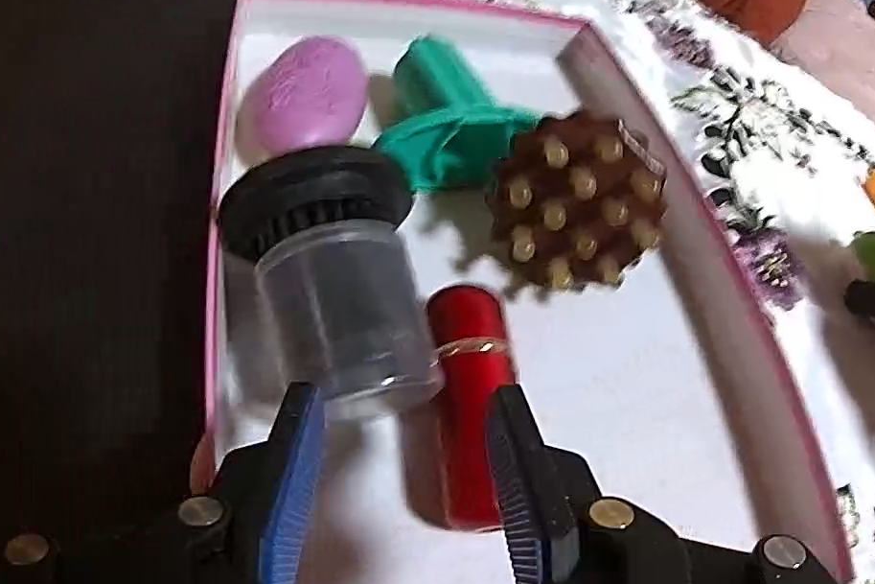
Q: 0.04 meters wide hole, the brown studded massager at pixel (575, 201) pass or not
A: no
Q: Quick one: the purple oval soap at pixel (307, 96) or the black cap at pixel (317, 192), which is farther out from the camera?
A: the purple oval soap
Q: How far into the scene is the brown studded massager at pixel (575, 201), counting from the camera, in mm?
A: 188 millimeters
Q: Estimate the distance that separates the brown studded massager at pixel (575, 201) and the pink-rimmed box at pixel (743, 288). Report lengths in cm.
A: 8.4 centimeters
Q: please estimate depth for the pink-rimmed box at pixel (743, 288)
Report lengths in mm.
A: 203 millimeters
